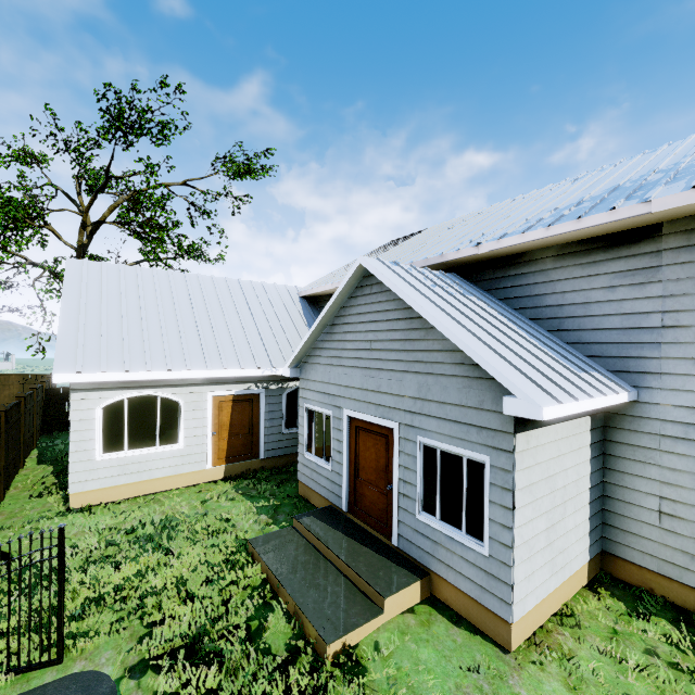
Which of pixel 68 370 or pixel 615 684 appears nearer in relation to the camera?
pixel 615 684

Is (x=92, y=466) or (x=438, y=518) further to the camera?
(x=92, y=466)

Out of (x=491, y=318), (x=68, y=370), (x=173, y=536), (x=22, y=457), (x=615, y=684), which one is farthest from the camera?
(x=22, y=457)

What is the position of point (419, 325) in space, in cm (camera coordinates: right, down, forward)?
(123, -38, 594)

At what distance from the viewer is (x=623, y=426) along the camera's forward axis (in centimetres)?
604

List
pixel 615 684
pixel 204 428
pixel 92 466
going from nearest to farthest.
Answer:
pixel 615 684
pixel 92 466
pixel 204 428

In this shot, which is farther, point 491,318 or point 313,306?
point 313,306

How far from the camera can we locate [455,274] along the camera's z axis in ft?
27.7

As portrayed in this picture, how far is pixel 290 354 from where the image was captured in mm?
11648

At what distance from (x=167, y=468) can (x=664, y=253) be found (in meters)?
11.9

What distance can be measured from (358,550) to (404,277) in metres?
5.07

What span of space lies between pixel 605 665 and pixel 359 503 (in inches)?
167

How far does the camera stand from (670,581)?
555 cm

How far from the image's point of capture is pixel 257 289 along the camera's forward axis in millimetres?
13719

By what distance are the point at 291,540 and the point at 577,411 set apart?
568 centimetres

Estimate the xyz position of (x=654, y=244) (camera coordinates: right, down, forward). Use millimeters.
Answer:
(5066, -1695, 5738)

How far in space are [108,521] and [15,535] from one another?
64.2 inches

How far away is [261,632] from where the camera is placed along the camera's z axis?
5.11 meters

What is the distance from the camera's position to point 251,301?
1295 centimetres

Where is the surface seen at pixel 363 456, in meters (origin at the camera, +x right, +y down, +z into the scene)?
(0.33, 2.28, 7.27)

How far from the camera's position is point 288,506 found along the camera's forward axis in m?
8.80

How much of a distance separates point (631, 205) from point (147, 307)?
1170 cm

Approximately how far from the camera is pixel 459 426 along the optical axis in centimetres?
525
